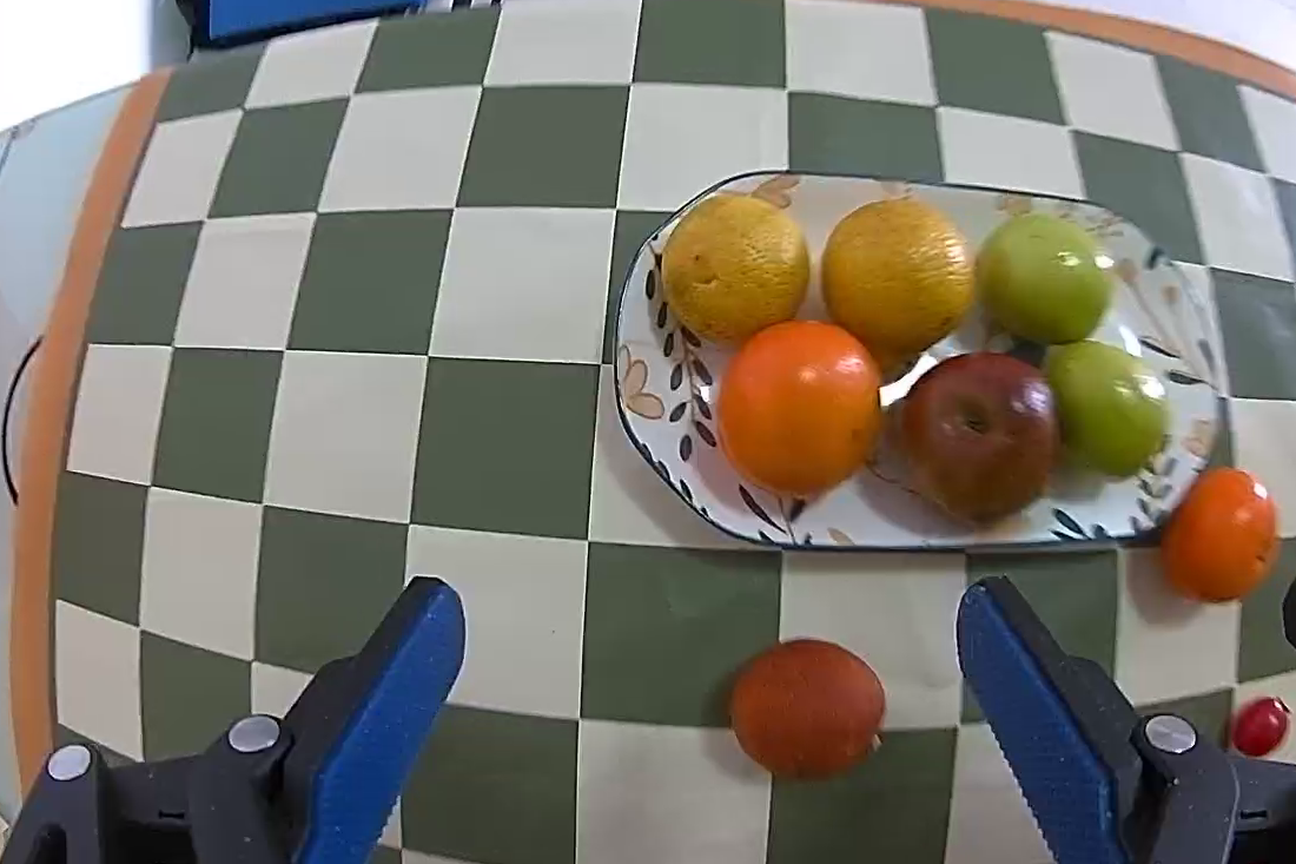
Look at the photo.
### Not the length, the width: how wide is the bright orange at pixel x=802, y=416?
I'd estimate 5.6 centimeters.

